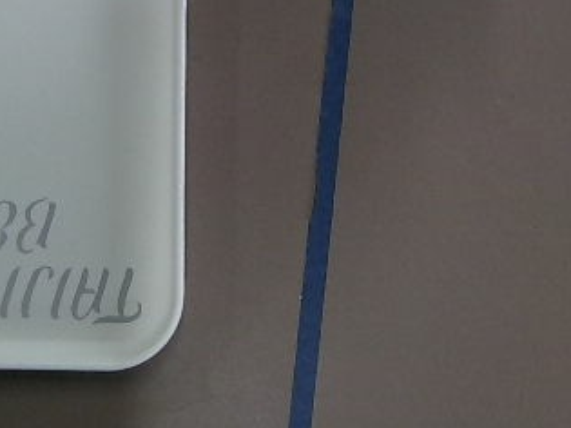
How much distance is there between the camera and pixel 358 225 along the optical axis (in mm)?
379

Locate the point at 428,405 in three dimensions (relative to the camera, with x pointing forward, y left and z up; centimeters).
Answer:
(39.0, -6.4, -8.5)

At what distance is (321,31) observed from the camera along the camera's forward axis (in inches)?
14.51

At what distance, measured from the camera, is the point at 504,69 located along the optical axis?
375 mm

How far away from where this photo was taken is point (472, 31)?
37.2 cm

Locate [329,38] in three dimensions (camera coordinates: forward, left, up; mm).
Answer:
(369, -19, 78)

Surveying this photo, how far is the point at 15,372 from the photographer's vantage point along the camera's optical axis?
0.379 metres

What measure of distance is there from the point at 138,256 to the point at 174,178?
0.038 metres

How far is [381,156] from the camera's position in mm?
376

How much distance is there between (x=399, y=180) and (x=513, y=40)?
0.262 feet

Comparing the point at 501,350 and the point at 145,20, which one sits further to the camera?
the point at 501,350

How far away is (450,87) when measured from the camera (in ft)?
1.229

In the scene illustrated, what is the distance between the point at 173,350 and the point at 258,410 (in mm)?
47

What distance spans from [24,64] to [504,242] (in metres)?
0.228

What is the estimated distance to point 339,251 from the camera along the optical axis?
38.0 cm

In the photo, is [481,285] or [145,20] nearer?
[145,20]

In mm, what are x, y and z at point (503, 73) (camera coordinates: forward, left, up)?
(375, -96, 63)

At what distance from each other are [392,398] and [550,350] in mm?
73

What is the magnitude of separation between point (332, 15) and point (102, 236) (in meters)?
0.142

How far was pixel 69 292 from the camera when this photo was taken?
37.4cm
